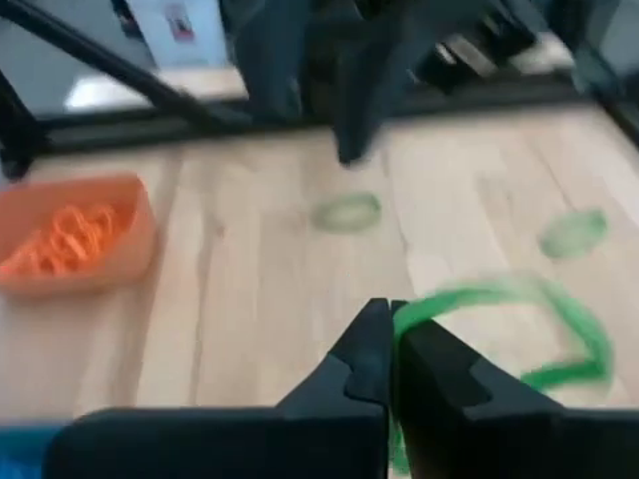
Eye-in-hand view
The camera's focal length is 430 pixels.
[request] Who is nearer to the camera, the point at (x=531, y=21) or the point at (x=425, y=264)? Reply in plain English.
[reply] Weighing the point at (x=531, y=21) against the point at (x=425, y=264) for camera distance, the nearer is the point at (x=531, y=21).
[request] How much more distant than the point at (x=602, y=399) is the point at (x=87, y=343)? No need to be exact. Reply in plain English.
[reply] The range offset of the point at (x=87, y=343) beyond the point at (x=602, y=399) is 74 mm.
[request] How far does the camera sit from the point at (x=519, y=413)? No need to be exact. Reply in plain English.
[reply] In this image, the depth of the point at (x=519, y=413) is roughly 55 mm.
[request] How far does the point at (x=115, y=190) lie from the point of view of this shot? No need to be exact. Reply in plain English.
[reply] From where the picture was taken, the point at (x=115, y=190) is about 428 mm away.
